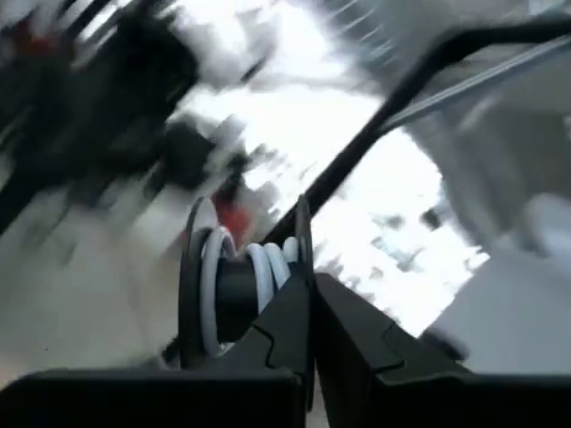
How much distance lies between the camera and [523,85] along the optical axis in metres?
1.98

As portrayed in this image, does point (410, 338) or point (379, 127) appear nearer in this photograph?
point (410, 338)

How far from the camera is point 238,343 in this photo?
0.07 m

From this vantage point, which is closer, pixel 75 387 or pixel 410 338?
pixel 75 387

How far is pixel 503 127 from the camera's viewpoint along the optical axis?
102.29 inches

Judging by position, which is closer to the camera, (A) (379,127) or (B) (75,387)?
(B) (75,387)

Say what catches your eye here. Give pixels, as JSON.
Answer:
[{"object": "reel", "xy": [222, 291]}]

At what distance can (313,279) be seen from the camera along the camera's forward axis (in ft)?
0.32

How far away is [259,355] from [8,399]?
0.04 m

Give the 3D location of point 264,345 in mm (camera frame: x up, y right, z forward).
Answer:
(-22, -4, 65)

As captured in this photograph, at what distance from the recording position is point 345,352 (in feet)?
0.23

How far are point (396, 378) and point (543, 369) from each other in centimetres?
324.1

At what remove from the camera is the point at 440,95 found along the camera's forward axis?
70.7cm

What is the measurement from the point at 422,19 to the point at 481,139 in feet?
2.92

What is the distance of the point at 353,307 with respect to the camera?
0.264ft

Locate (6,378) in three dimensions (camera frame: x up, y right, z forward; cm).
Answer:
(-28.4, -48.3, 65.8)

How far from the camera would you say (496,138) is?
2716mm
